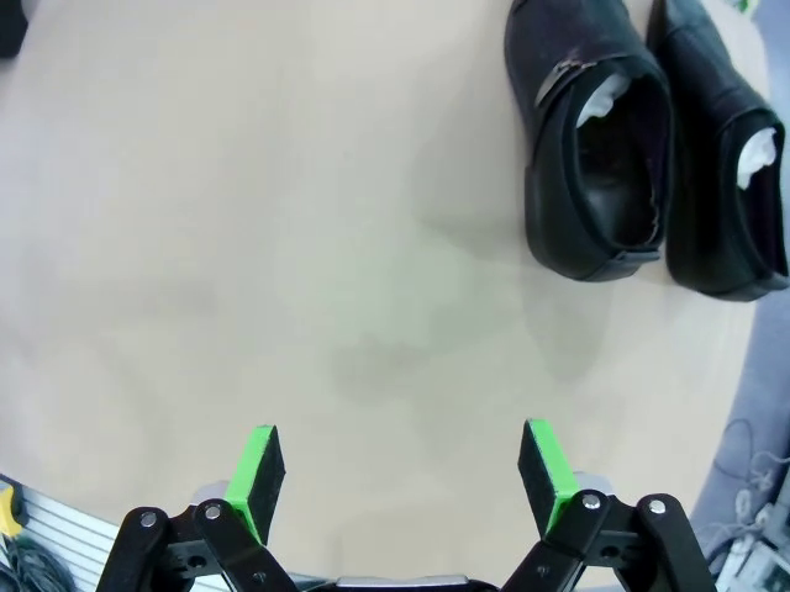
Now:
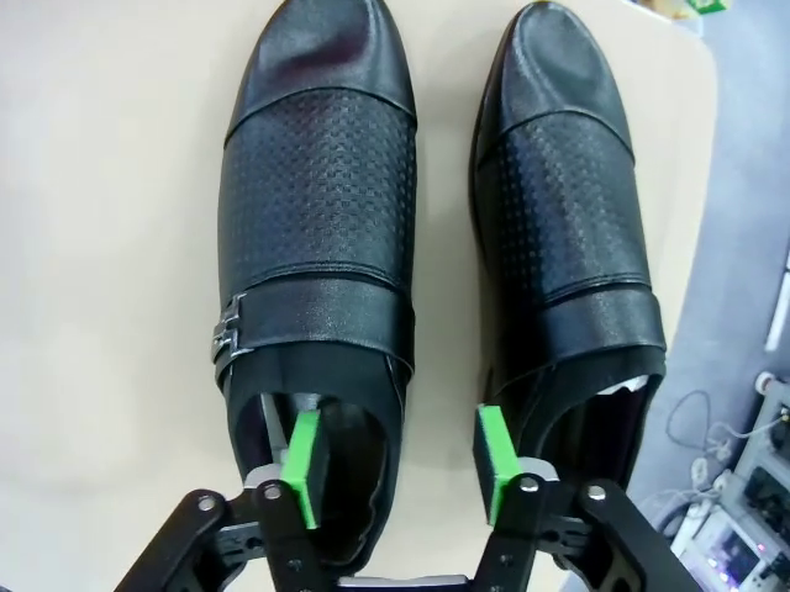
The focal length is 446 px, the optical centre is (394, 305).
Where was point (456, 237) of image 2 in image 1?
hidden
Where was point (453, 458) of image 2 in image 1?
[651, 267]
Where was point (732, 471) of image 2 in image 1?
[774, 503]
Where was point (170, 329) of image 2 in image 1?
[454, 125]
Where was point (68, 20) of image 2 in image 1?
out of view
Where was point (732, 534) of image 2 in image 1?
[774, 569]
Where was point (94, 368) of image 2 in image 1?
[366, 154]
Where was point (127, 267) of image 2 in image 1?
[423, 75]
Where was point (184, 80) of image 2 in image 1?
out of view
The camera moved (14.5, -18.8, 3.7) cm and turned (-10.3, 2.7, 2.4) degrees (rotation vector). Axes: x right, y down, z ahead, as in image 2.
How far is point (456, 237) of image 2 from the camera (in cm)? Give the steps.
Match in image 1: hidden, so can't triangulate
Depth ≈ 22.5 cm
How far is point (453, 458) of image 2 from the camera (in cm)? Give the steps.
Match in image 1: (651, 267)
Lens distortion: too large to triangulate
Depth ≈ 26.6 cm
